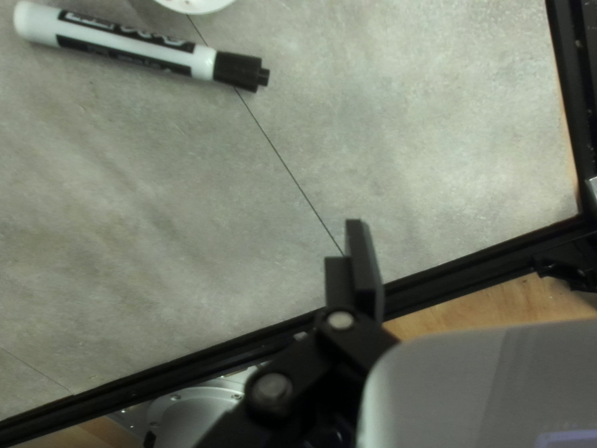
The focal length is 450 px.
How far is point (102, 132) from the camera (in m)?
0.25
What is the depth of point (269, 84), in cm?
23.9
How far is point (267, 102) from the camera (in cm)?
24.4
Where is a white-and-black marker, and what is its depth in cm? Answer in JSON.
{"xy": [54, 27], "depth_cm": 19.9}
